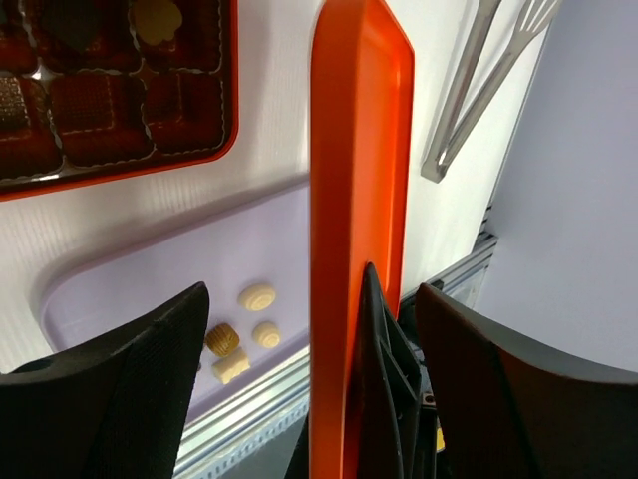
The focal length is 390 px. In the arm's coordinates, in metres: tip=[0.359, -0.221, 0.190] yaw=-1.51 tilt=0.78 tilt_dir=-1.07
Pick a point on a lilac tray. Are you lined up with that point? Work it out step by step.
Lilac tray: at (255, 243)
Spot straight below the gripper: (311, 289)
Gap right in the image ≈ 0.084 m, after correcting for the viewing angle (in raw pixels, the point is left of the landing spot)
Gap up in the image ≈ -0.101 m, after correcting for the viewing angle (in raw pixels, the point is above the landing spot)
Image right, in the arm's axes = (cos(yaw), sin(yaw)) = (cos(-1.51), sin(-1.51)) = (0.061, -0.998)
Image up, in the arm's axes = (-sin(yaw), cos(yaw)) = (0.998, 0.061)
Move = gap right · image right + gap up · image up = 0.084 · (0.061, -0.998) + (-0.101) · (0.998, 0.061) = (-0.096, -0.090) m
Target = tip + move = (0.359, -0.221) + (-0.096, -0.090) = (0.263, -0.311) m
Distance to move = √((-0.096)² + (-0.090)²) = 0.132 m
Lined up (within 0.02 m)? 0.132 ≥ 0.02, so no
